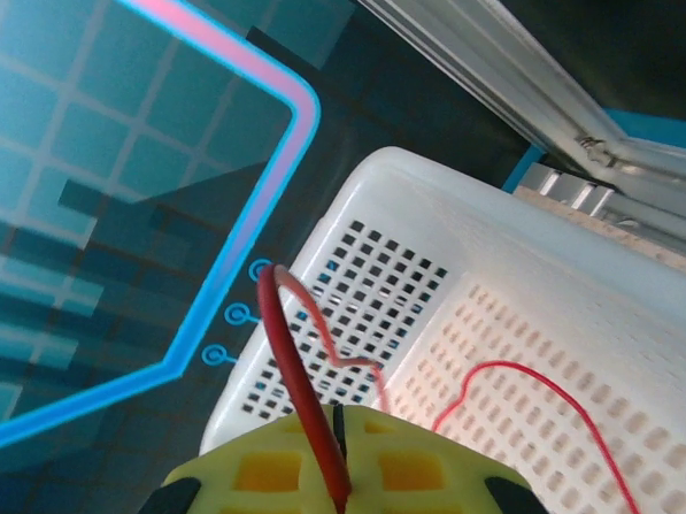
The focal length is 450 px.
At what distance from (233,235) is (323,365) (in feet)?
0.370

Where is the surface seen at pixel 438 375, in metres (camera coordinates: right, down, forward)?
(0.063, 0.078, 0.298)

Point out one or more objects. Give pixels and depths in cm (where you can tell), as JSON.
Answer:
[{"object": "basket", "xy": [553, 268], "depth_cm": 17.1}, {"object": "red cable", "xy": [298, 383]}]

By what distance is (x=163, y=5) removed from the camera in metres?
0.220

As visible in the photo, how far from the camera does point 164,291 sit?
287 mm

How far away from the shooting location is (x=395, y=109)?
287mm

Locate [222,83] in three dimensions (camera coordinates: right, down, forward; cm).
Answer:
(-6.6, -9.5, 24.6)

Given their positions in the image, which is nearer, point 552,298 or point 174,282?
point 552,298

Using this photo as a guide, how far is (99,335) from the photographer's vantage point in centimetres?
28.5

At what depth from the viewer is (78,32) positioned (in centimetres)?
21.3

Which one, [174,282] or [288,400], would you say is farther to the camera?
[288,400]

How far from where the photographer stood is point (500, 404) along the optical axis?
0.255 meters

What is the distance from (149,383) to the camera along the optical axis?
313 millimetres

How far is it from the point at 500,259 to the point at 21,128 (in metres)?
0.255

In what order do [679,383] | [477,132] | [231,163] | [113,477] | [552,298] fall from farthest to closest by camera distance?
[113,477] → [477,132] → [231,163] → [552,298] → [679,383]

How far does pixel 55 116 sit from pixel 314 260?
16.3 centimetres

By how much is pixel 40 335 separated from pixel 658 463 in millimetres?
332

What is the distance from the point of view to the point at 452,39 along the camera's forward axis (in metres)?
0.256
